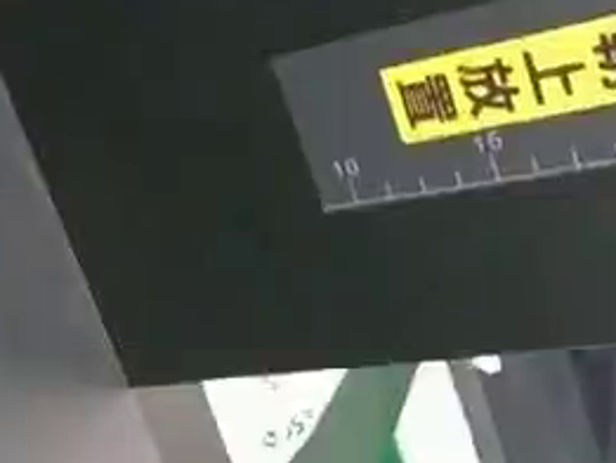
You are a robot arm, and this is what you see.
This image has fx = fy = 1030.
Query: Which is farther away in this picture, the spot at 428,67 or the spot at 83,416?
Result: The spot at 83,416
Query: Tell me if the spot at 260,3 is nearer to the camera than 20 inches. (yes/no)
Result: Yes
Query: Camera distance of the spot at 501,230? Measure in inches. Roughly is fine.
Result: Roughly 13 inches
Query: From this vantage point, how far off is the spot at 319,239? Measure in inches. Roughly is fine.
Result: Roughly 13 inches
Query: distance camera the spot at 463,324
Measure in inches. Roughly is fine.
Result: Roughly 13 inches
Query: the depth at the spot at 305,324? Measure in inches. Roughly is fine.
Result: Roughly 14 inches
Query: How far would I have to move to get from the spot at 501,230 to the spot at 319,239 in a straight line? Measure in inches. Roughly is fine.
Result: Roughly 2 inches
